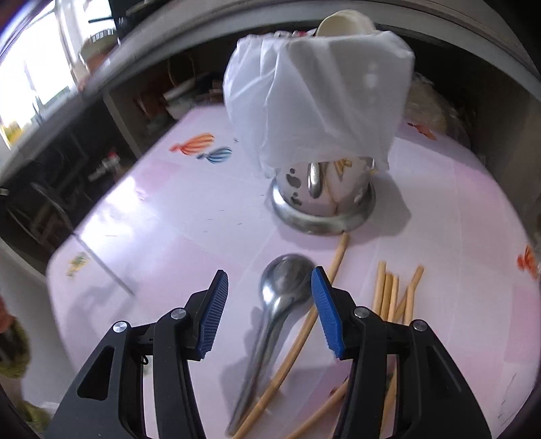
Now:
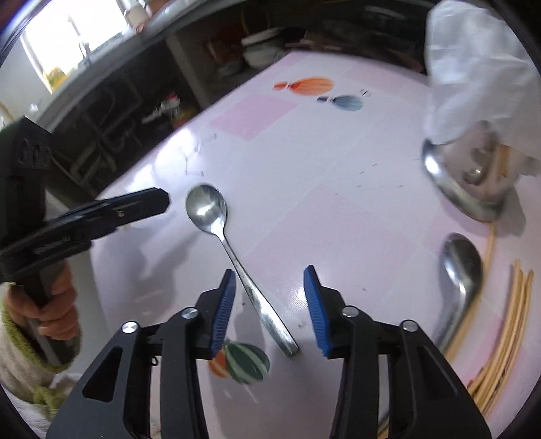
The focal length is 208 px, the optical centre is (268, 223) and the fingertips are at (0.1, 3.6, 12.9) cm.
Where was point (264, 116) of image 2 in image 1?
[158, 181]
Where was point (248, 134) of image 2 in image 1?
[147, 196]
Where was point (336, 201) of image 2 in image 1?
[188, 245]
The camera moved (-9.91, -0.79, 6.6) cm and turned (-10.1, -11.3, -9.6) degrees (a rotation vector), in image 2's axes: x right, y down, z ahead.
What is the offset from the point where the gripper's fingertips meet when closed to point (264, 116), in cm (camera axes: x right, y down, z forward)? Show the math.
Same point in image 1: (158, 181)
Lens distortion: too large to triangulate
Depth ≈ 24.9 cm
Right of the camera ≈ -0.4 cm
Down from the camera ≈ -14.0 cm
Offset = (right, down, depth) - fingertips = (-0.4, -14.0, 24.9) - (0.1, 3.6, 12.9) = (-0.5, -17.6, 12.0) cm
Would closing now pinch that exact spot? no
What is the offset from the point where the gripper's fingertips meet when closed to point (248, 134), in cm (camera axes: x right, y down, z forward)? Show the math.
Same point in image 1: (147, 196)
Lens distortion: too large to triangulate
Depth ≈ 23.7 cm
Right of the camera ≈ -2.5 cm
Down from the camera ≈ -10.8 cm
Offset = (right, down, depth) - fingertips = (-2.5, -10.8, 23.7) - (0.1, 3.6, 12.9) = (-2.6, -14.4, 10.8) cm
Would closing now pinch that exact spot? no
